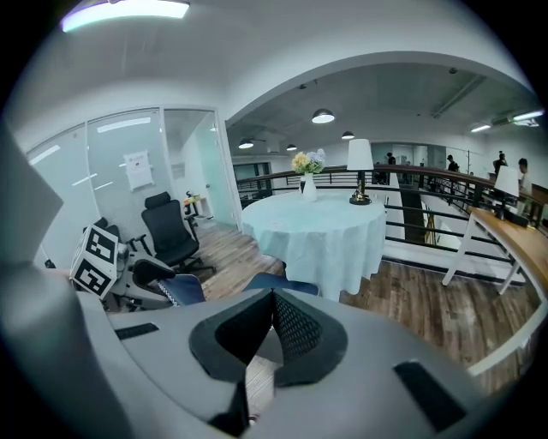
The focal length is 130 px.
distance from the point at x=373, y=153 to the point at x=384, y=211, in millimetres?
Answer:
6386 millimetres
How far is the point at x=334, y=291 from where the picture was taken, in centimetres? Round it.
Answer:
58 centimetres
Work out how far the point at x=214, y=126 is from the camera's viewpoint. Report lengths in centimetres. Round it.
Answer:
186 centimetres
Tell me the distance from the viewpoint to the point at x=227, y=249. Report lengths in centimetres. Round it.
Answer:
196 centimetres
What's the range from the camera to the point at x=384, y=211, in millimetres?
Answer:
586 millimetres
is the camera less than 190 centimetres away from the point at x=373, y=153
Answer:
no
